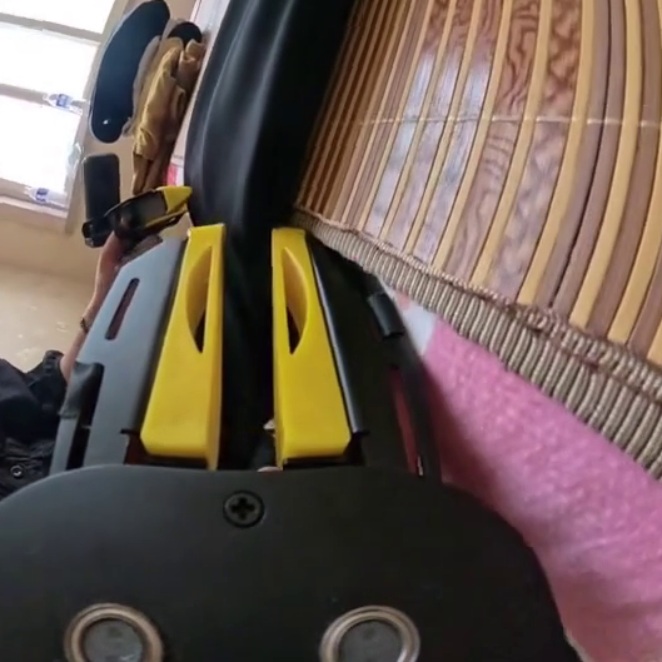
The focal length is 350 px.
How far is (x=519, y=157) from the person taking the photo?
7.5 centimetres

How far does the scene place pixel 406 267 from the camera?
0.106 metres

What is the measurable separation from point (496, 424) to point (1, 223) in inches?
78.90

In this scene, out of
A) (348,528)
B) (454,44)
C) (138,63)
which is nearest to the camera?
(348,528)

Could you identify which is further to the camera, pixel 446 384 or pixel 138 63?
pixel 138 63

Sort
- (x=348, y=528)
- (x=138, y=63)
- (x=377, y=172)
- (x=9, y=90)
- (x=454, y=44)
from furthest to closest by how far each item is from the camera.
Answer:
(x=9, y=90)
(x=138, y=63)
(x=377, y=172)
(x=454, y=44)
(x=348, y=528)

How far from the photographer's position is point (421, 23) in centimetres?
9.7

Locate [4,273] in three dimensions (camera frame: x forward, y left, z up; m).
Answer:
(1.195, 1.559, 0.183)

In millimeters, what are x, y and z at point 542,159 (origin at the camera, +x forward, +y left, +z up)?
(70, -52, 35)

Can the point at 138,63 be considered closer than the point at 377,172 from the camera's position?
No

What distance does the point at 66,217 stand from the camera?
4.263 feet

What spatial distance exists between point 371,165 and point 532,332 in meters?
0.083

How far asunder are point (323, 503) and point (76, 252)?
1903 mm

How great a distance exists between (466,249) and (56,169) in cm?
198.1

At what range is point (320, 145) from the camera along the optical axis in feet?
0.498

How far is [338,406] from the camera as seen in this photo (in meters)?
0.074

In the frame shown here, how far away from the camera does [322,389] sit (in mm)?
76

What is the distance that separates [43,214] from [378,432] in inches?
74.17

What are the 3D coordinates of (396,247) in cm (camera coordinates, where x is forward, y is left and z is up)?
(11.0, -2.1, 2.6)

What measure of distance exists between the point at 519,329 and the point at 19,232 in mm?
1978

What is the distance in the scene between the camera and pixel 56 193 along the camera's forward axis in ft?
4.172

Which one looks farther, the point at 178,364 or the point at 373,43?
the point at 373,43

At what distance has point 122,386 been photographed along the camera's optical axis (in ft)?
0.213
